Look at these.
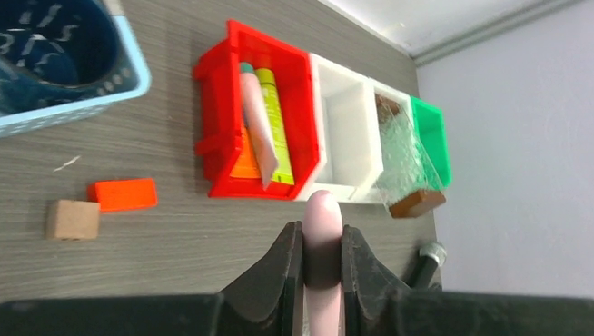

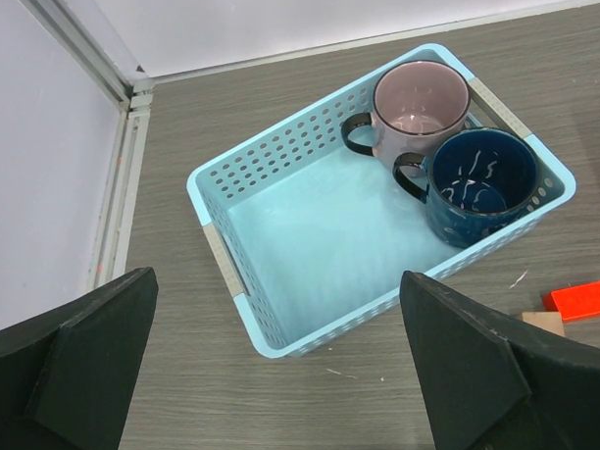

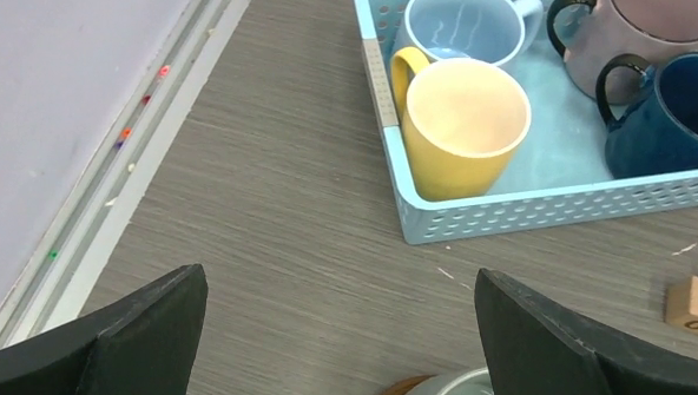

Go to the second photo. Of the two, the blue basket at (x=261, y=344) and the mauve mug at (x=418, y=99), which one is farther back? the mauve mug
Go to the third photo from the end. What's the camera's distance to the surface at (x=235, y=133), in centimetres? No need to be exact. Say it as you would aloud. thirty-nine centimetres
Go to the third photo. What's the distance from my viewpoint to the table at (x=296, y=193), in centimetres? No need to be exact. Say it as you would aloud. forty-one centimetres
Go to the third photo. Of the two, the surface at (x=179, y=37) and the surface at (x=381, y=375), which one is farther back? the surface at (x=179, y=37)
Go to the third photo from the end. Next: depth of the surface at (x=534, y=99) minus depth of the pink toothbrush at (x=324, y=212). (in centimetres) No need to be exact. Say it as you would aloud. sixty centimetres
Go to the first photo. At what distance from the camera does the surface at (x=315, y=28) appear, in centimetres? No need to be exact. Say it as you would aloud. sixty-five centimetres
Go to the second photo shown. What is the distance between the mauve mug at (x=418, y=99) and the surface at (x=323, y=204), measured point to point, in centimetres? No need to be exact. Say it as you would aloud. fifteen centimetres
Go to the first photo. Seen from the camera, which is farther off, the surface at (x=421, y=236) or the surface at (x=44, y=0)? the surface at (x=421, y=236)
